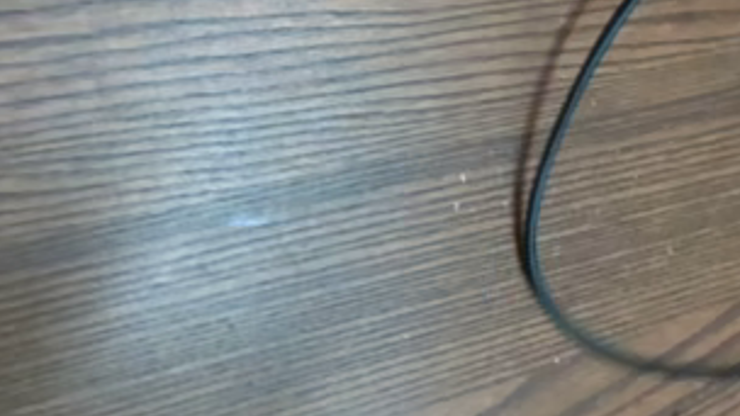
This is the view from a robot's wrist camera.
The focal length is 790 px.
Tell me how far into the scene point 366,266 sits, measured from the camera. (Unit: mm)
Around 281 millimeters.
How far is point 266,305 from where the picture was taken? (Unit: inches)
Around 10.6 inches.
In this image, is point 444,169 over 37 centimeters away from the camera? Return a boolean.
False
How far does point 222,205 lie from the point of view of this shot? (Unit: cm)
Around 26.6 centimeters.
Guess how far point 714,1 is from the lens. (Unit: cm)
Around 33.6 centimeters.
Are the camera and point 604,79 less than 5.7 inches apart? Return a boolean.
False
